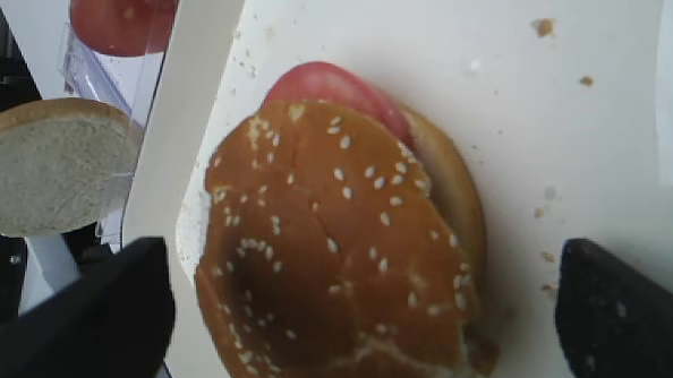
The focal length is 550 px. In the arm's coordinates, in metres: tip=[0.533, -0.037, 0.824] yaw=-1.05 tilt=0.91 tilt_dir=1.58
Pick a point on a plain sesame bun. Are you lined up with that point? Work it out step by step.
Plain sesame bun: at (335, 285)
Where the gripper would land if it went straight down: (364, 280)
Gap right in the picture ≈ -0.003 m
Gap up in the picture ≈ -0.001 m
Picture right, in the arm's axes = (cos(yaw), sin(yaw)) = (cos(-1.05), sin(-1.05)) = (0.498, -0.867)
Picture up, in the arm's axes = (-sin(yaw), cos(yaw)) = (0.867, 0.498)
Move = gap right × picture right + gap up × picture up = -0.003 × (0.498, -0.867) + (-0.001) × (0.867, 0.498) = (-0.002, 0.002) m
New position = tip + move = (0.533, -0.037) + (-0.002, 0.002) = (0.531, -0.035) m
Length of the move = √((-0.002)² + 0.002²) = 0.003 m
Lined up (within 0.02 m)? 0.003 < 0.02, so yes
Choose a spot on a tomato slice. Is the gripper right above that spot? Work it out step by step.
Tomato slice: at (315, 79)
Where the gripper would land if it went straight down: (364, 280)
Gap right in the picture ≈ -0.040 m
Gap up in the picture ≈ 0.048 m
Picture right, in the arm's axes = (cos(yaw), sin(yaw)) = (cos(-1.05), sin(-1.05)) = (0.498, -0.867)
Picture up, in the arm's axes = (-sin(yaw), cos(yaw)) = (0.867, 0.498)
Move = gap right × picture right + gap up × picture up = -0.040 × (0.498, -0.867) + 0.048 × (0.867, 0.498) = (0.022, 0.059) m
New position = tip + move = (0.533, -0.037) + (0.022, 0.059) = (0.555, 0.022) m
Length of the move = √(0.022² + 0.059²) = 0.063 m
Lined up (within 0.02 m)? 0.063 ≥ 0.02, so no
